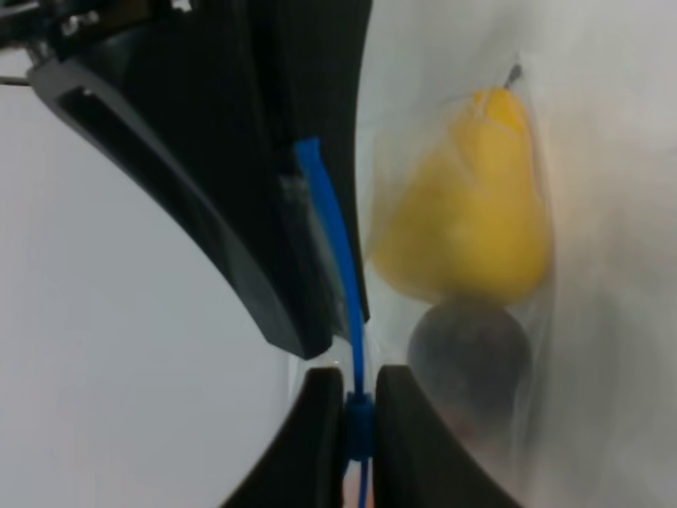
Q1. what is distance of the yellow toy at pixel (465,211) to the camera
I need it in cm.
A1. 22.1 centimetres

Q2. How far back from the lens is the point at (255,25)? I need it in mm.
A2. 107 millimetres

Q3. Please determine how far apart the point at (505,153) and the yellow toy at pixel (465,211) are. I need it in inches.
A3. 0.9 inches

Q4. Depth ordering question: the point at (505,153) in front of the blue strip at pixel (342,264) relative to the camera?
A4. nope

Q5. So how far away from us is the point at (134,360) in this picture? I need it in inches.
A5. 19.8 inches

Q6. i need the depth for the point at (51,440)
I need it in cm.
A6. 48.9 centimetres

